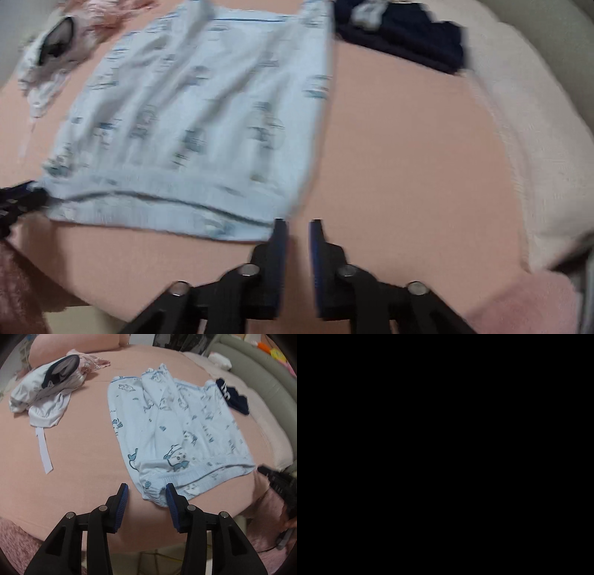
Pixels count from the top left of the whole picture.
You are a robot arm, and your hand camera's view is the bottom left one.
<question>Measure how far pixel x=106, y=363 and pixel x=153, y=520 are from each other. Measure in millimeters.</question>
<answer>about 534 mm</answer>
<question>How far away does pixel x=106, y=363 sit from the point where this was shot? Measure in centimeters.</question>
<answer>about 33.1 cm</answer>
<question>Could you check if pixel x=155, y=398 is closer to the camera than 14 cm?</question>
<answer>no</answer>
